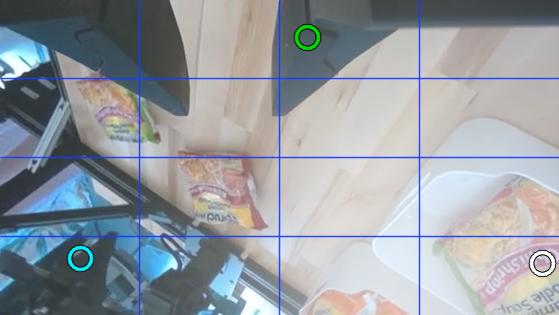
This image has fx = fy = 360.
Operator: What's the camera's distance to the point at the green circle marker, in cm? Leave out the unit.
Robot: 6.1
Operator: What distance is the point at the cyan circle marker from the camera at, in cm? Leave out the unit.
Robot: 43.5
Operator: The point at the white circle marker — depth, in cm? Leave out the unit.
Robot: 26.4
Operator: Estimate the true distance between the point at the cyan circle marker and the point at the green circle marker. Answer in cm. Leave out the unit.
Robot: 47.6
